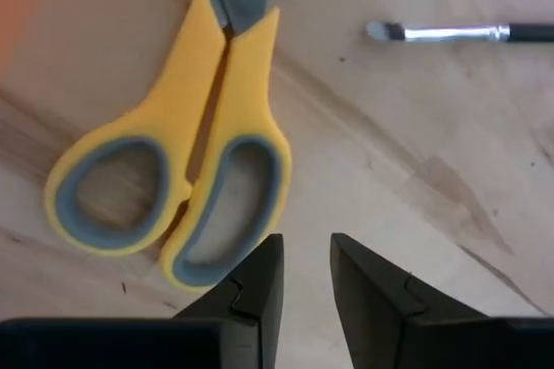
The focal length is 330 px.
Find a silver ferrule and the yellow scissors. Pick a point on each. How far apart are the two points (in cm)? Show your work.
Silver ferrule: pixel (496, 34), depth ≈ 11.5 cm
Yellow scissors: pixel (160, 124), depth ≈ 9.8 cm
Offset in the image plane ≈ 11.6 cm
Depth offset = 11.5 - 9.8 = 1.7 cm
Distance = √(offset in the image plane² + depth offset²) = √(11.6² + 1.7²) = 11.7 cm
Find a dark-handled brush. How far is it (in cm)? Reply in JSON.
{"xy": [516, 32], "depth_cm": 11.5}
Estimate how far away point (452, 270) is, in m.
0.168
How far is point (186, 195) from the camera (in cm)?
11.1
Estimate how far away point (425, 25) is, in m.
0.111
